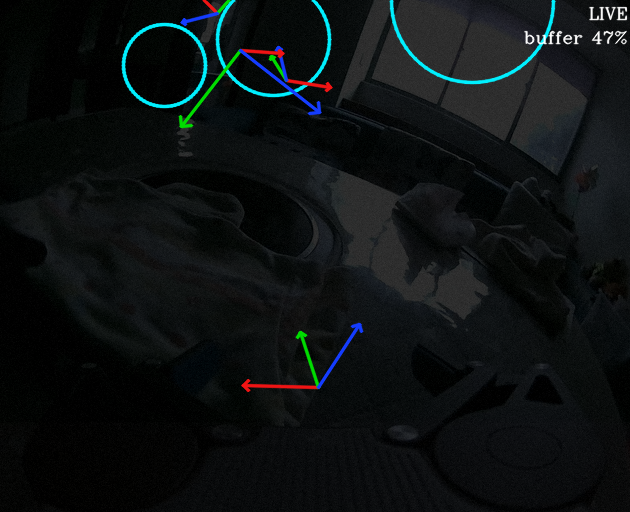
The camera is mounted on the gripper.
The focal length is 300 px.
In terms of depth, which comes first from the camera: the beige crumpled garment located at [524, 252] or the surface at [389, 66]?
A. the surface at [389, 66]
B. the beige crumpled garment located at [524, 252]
B
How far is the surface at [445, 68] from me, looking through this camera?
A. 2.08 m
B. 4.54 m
A
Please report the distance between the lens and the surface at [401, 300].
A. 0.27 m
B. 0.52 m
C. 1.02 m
A
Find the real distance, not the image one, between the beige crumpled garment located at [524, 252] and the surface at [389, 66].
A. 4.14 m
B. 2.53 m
B
